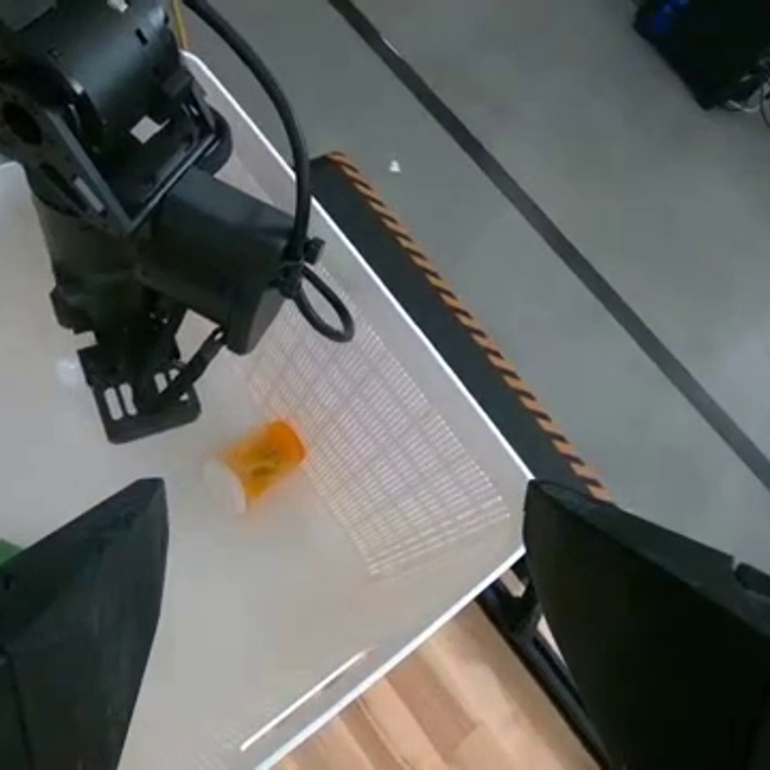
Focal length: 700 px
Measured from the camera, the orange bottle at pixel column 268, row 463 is 0.529 m away.
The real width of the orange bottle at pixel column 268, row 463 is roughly 0.060 m.
